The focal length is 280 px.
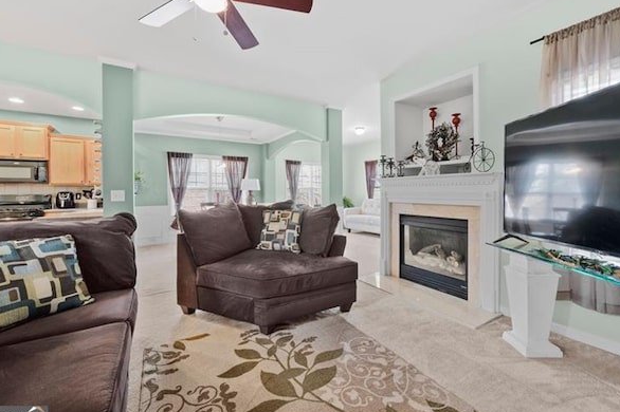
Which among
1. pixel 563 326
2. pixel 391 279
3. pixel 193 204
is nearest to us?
pixel 563 326

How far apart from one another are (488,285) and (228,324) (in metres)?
2.35

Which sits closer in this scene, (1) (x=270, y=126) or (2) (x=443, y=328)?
(2) (x=443, y=328)

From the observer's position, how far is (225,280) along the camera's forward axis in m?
2.36

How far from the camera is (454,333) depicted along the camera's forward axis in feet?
7.20

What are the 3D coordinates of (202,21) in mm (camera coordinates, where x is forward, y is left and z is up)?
(2534, 943, 1634)

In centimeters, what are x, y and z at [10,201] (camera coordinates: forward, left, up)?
(477, 481, 8)

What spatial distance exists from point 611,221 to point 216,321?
2.71m

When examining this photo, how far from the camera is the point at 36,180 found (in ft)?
15.9

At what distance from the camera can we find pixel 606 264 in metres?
1.40

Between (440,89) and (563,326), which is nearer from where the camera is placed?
(563,326)

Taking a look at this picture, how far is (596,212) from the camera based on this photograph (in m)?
1.42

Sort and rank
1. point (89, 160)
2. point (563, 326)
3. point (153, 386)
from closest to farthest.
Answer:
point (153, 386) < point (563, 326) < point (89, 160)

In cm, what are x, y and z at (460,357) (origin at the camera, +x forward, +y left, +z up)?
(187, -101, -101)

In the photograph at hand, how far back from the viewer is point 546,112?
5.78 ft

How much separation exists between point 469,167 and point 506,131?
0.78 m

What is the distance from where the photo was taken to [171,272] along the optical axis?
13.5 feet

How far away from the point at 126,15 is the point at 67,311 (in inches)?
94.7

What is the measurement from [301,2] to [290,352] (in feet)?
7.41

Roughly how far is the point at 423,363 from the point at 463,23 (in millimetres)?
2859

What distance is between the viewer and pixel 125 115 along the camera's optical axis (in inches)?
133

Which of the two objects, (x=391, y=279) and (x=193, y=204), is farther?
(x=193, y=204)

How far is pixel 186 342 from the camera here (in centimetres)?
214
